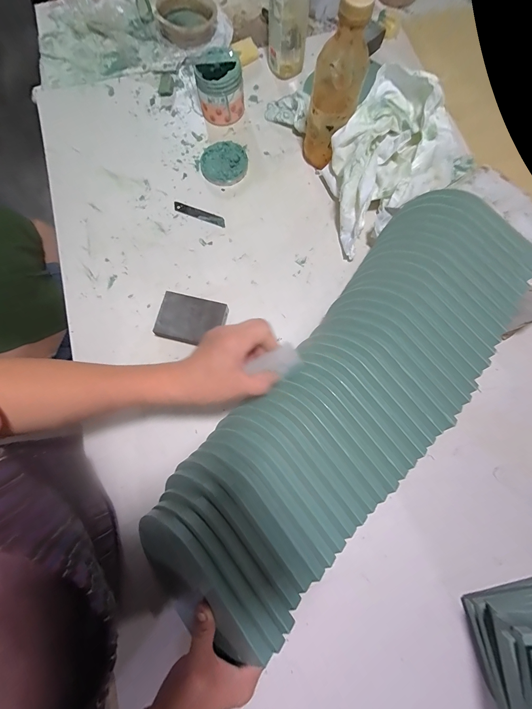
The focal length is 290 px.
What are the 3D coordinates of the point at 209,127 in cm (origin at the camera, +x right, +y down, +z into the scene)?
(-10.6, -43.0, 55.6)

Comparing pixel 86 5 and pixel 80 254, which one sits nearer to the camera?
pixel 80 254

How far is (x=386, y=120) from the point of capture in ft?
1.443

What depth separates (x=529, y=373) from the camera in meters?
0.442

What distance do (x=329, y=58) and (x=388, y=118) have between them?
11.8 centimetres

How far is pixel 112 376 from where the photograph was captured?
1.001 ft

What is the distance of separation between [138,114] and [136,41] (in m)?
0.176

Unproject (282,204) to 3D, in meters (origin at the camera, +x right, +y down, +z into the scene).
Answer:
(0.029, -0.262, 0.512)

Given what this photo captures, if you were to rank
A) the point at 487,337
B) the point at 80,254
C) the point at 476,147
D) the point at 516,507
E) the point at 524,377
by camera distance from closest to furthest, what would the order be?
the point at 487,337
the point at 516,507
the point at 524,377
the point at 80,254
the point at 476,147

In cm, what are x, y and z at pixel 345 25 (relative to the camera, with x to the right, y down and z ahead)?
(9.6, -39.9, 35.5)

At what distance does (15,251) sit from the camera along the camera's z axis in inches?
36.05

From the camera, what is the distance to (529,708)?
26.8cm

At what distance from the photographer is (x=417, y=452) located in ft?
1.000

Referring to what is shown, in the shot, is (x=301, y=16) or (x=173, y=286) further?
(x=301, y=16)

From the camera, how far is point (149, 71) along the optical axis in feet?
1.885

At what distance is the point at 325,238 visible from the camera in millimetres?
498

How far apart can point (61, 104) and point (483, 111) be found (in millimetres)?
834

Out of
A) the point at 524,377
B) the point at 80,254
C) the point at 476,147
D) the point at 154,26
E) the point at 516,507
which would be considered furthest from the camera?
the point at 154,26

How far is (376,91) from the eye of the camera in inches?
17.85

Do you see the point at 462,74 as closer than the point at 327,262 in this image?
No

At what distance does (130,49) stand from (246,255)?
0.534 metres

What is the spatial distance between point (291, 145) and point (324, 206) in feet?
0.483

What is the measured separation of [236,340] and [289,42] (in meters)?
0.633
